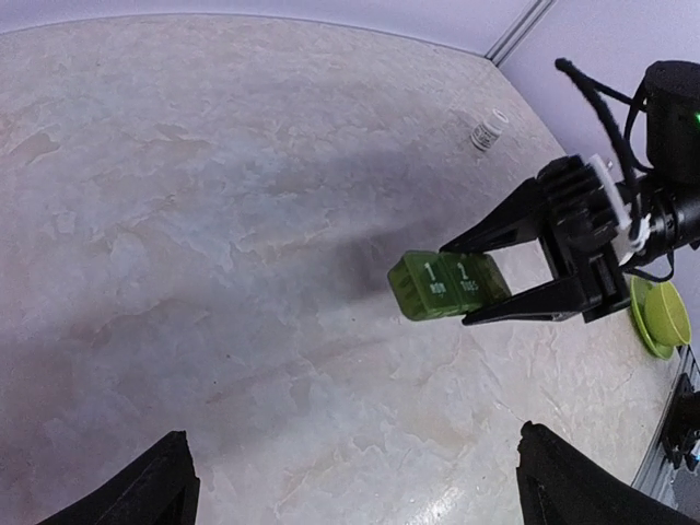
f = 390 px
Question: Guess how far the point at (509, 24) is from the lens. (Unit: centimeters) Round it.
Answer: 67 cm.

Question: Kindly provide the distance between the point at (125, 395) and the point at (509, 24). (Unit: centimeters) Round it.
Answer: 89 cm.

Question: How far is the point at (80, 105) from where the picture was taken in centimeters? Round it.
Answer: 24 cm.

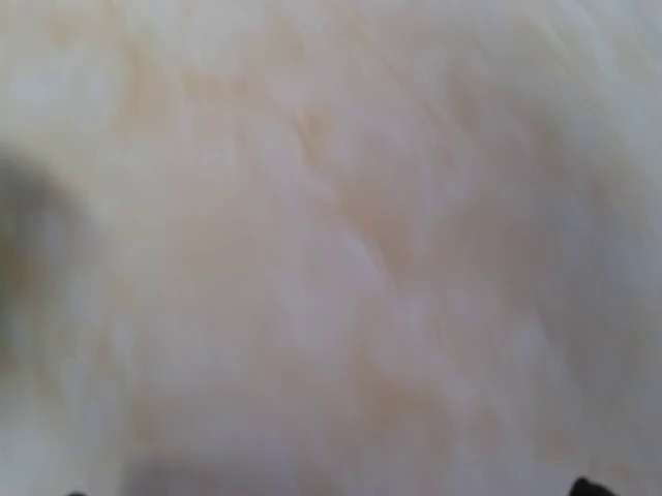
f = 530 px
Question: Guess how far the point at (120, 88) is from the lens. (Unit: centimeters) Round it.
Answer: 12 cm.

Question: Kindly provide the distance between the point at (88, 422) and the point at (297, 79). (Unit: centimeters) Round it.
Answer: 10 cm.

Question: How far is the point at (88, 422) from where the picture was taken in centimeters? Round it.
Answer: 10 cm.

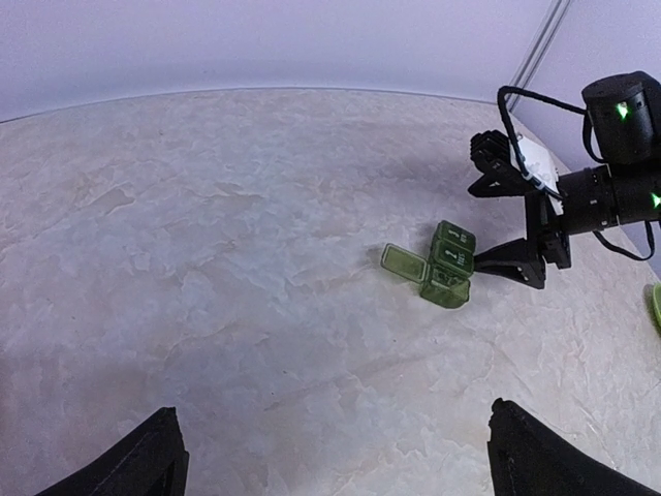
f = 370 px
Question: Guess how far the point at (268, 144) is from the lens. (Unit: centimeters) Round it.
Answer: 40 cm.

Question: Kindly provide the distance between the point at (228, 168) and the point at (34, 143). (Unit: centimeters) Round it.
Answer: 24 cm.

Question: How far is the point at (578, 122) from where the picture was taken in centimeters? Round it.
Answer: 64 cm.

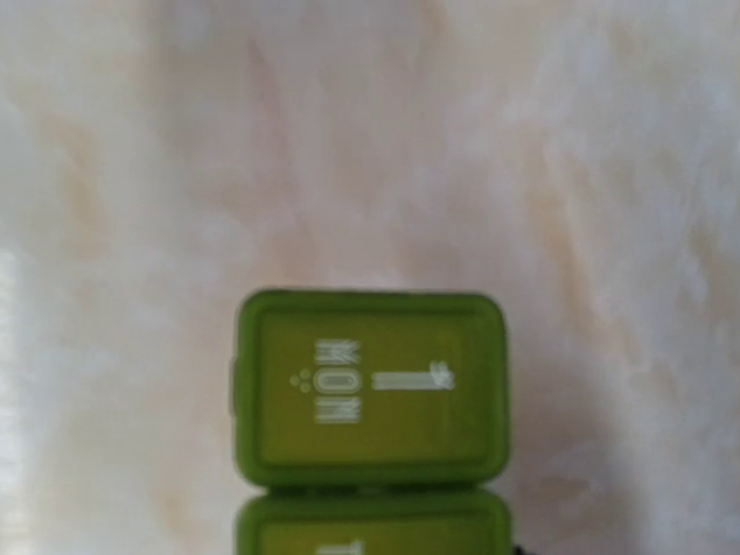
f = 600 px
Question: Guess how far the point at (257, 46) is from the lens. (Unit: centimeters) Round it.
Answer: 19 cm.

Question: Kindly provide the distance between the point at (192, 90) and the point at (154, 247). (Unit: centimeters) Round it.
Answer: 5 cm.

Question: How far is the point at (192, 90) from where the picture was taken in centimeters? Round it.
Answer: 18 cm.

